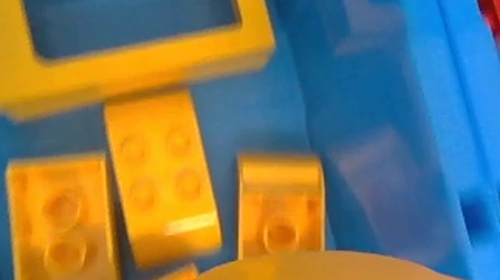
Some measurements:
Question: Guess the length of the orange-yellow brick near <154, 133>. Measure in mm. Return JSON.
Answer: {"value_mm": 60}

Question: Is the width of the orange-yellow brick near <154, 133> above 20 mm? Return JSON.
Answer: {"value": true}

